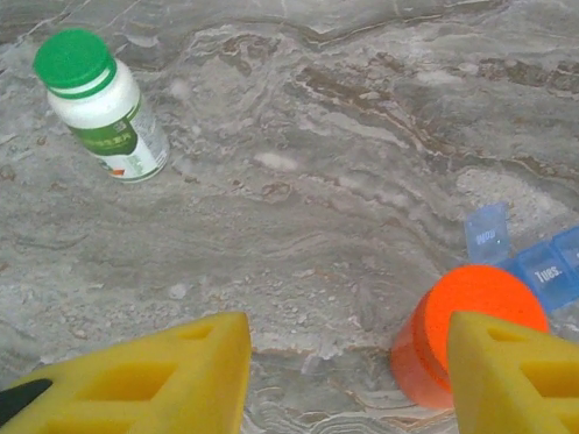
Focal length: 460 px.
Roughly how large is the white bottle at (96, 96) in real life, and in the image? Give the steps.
True span ≈ 11.2 cm
Edge pixels: (47, 39), (160, 169)
Apparent span = √((160 − 47)² + (169 − 39)²) = 172 px
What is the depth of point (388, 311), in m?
0.291
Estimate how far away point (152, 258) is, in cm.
30.6
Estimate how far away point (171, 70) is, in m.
0.392
